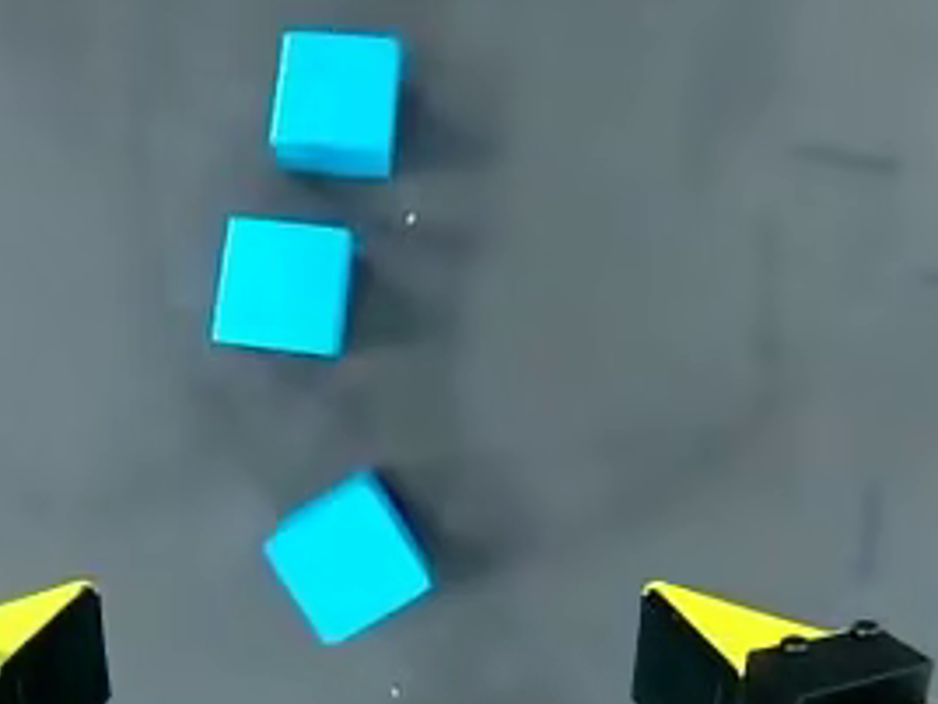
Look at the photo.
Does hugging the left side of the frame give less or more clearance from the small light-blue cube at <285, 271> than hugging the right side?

Less.

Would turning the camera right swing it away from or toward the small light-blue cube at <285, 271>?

Away from.

